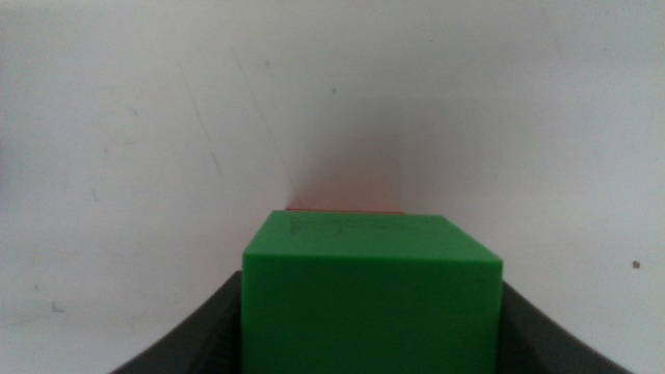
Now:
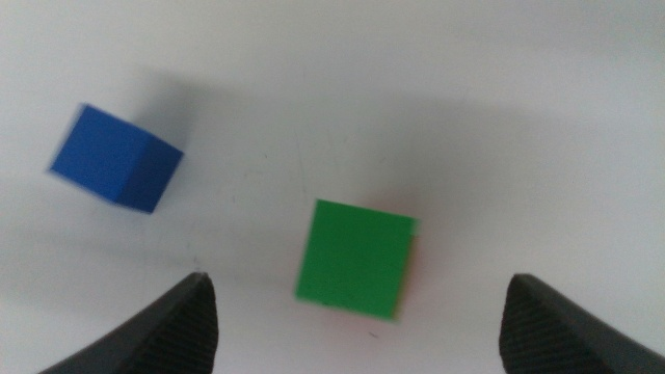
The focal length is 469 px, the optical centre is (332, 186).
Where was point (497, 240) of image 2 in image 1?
[537, 189]
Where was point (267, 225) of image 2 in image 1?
[167, 230]
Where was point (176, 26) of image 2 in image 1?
out of view
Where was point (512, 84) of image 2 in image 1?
out of view
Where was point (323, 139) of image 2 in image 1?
[234, 66]
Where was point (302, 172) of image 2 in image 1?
[210, 130]
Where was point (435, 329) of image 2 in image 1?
hidden
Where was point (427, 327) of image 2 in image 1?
hidden
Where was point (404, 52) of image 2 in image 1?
out of view
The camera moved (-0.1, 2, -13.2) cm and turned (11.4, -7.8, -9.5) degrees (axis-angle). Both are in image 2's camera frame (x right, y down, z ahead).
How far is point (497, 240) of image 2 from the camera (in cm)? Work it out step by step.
In image 1: (537, 189)
Lens distortion: small
Corrected for the turn = (537, 189) rotated by (-11.4, 7.8, 9.5) degrees = (614, 331)
Disparity in x = 614 - 497 = 117 px
Pixels from centre = 614 - 332 = 282 px
Depth = (focal length · move right - pixels from centre · move ahead) / disparity = (469 · (-0.1) - 282 · (-13.2)) / 117 = (-46.9 - (-3722.4)) / 117 = 3675.5 / 117 = 31.4 cm
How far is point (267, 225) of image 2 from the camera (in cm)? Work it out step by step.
In image 1: (167, 230)
Lens distortion: small
Corrected for the turn = (167, 230) rotated by (-11.4, 7.8, 9.5) degrees = (219, 300)
Disparity in y = 300 - 225 = 75 px
Pixels from centre = 300 - 186 = 114 px
Depth = (focal length · move down - pixels from centre · move ahead) / disparity = (469 · 2 - 114 · (-13.2)) / 75 = (938 - (-1504.8)) / 75 = 2442.8 / 75 = 32.6 cm
